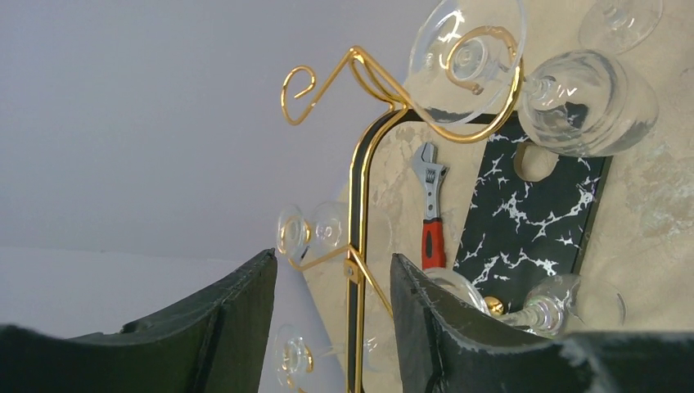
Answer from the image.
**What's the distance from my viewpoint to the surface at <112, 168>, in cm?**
54

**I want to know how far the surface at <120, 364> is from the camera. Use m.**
0.05

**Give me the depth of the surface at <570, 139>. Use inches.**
9

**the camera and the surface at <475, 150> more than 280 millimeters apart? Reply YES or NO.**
YES

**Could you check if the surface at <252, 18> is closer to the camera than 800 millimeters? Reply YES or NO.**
YES

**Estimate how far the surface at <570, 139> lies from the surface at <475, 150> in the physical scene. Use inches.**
11

